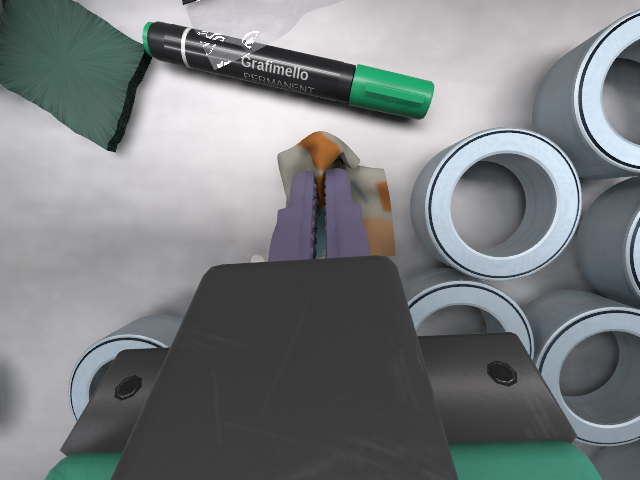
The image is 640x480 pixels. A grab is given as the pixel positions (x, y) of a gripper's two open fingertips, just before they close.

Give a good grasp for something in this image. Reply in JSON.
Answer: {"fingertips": [[280, 115], [297, 34]]}

